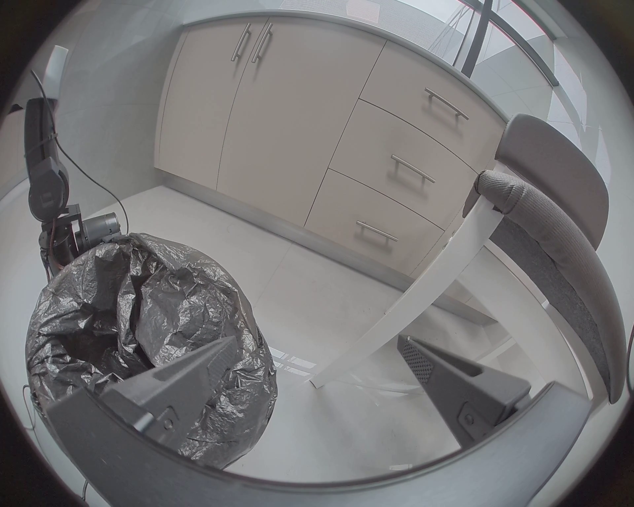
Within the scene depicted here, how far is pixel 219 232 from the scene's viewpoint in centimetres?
57.7

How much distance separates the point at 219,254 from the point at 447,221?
75.9 cm

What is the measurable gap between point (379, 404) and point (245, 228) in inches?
28.51

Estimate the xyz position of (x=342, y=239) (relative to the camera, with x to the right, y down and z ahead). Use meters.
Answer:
(0.090, -0.050, 0.600)

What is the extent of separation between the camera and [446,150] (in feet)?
1.248

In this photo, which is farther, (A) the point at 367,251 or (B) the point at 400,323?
(A) the point at 367,251

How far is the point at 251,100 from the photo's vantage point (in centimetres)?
40.0

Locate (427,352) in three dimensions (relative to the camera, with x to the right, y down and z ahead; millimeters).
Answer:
(50, 45, 63)

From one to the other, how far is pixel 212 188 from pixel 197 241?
22.8cm

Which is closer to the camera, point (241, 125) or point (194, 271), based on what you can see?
point (194, 271)

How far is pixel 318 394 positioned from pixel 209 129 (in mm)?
841

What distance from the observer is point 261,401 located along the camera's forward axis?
89mm

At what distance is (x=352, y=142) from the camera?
433 millimetres

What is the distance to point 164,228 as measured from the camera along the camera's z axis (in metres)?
0.473

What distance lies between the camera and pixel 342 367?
0.793 feet

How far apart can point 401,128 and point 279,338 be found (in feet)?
2.082

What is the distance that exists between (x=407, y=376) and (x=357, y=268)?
0.447m

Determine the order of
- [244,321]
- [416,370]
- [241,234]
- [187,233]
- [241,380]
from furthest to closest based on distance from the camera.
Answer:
1. [241,234]
2. [187,233]
3. [244,321]
4. [241,380]
5. [416,370]

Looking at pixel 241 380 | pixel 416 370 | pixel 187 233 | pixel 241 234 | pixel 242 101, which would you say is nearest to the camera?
pixel 416 370

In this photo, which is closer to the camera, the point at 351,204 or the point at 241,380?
the point at 241,380

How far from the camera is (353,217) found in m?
0.551

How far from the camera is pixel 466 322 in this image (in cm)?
73.8

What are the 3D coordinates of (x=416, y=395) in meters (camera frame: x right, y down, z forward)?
(0.276, 0.396, 0.346)
